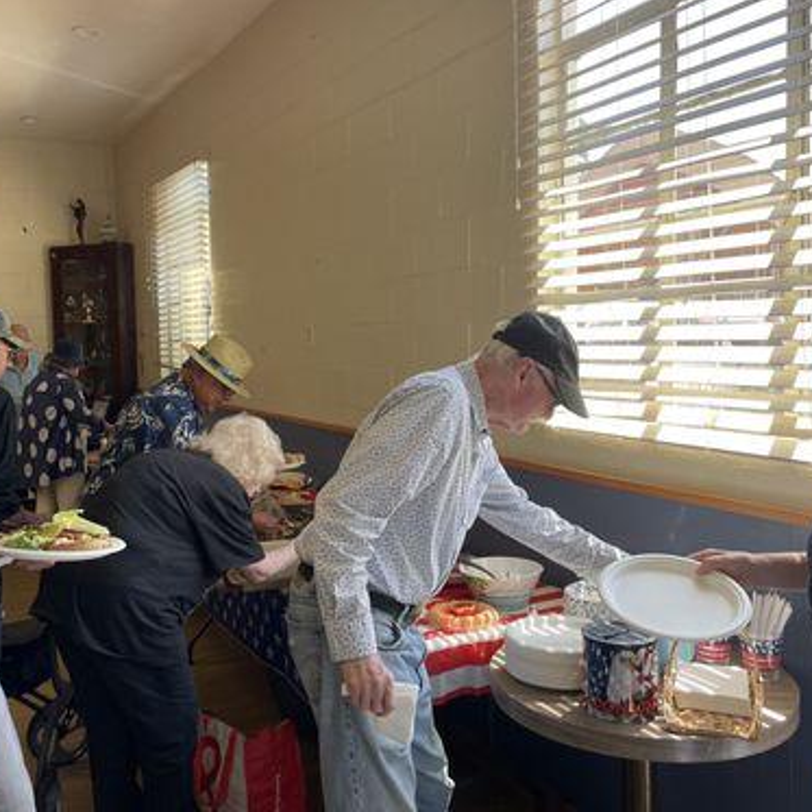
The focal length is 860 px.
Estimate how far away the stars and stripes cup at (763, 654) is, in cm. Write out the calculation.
Edge pixels: (740, 657), (782, 657)
Physical size ≈ 8.7 cm
Size in pixels = 782 - 740 = 42 px
Distance from the camera = focal length · physical size / size in pixels = 860 · 8.7 / 42 = 178.1 cm
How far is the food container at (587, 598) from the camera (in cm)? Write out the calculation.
Edge pixels: (563, 613), (610, 613)
Physical size ≈ 11.2 cm
Size in pixels = 610 - 563 = 47 px
Distance from the camera = focal length · physical size / size in pixels = 860 · 11.2 / 47 = 204.9 cm
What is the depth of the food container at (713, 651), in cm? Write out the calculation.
Edge pixels: (695, 652), (732, 652)
Physical size ≈ 8.0 cm
Size in pixels = 732 - 695 = 37 px
Distance from the camera = focal length · physical size / size in pixels = 860 · 8.0 / 37 = 185.9 cm
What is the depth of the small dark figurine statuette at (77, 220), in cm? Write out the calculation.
Edge pixels: (76, 197), (84, 242)
Physical size ≈ 38.2 cm
Size in pixels = √((84 - 76)² + (242 - 197)²) = 46 px
Distance from the camera = focal length · physical size / size in pixels = 860 · 38.2 / 46 = 714.2 cm
